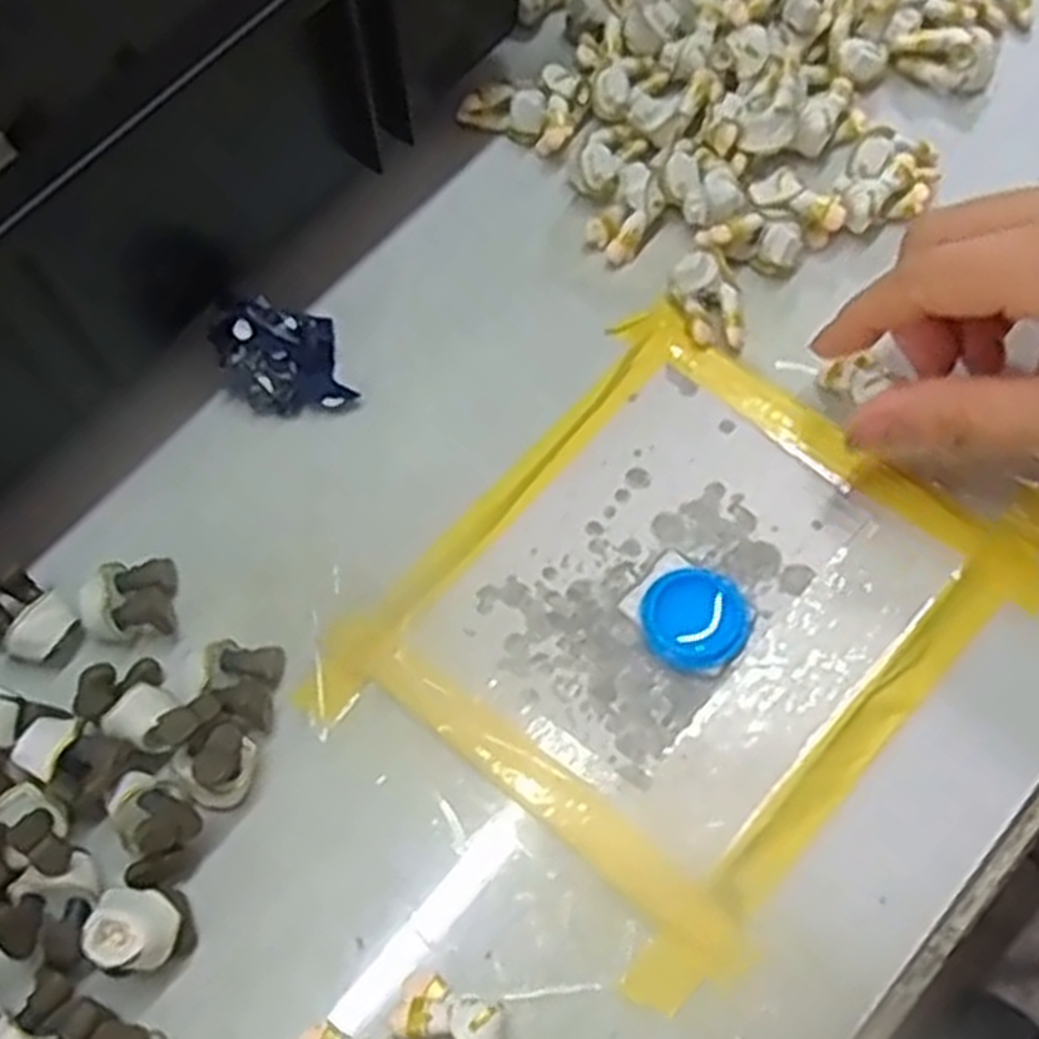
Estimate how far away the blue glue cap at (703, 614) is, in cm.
30.9
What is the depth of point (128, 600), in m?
0.315
